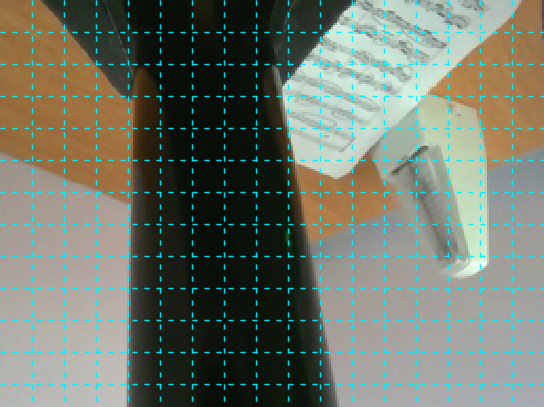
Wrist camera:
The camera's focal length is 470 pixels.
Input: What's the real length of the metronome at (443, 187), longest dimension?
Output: 166 millimeters.
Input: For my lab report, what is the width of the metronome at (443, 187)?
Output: 100 millimeters.
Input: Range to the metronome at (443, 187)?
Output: 496 millimeters.
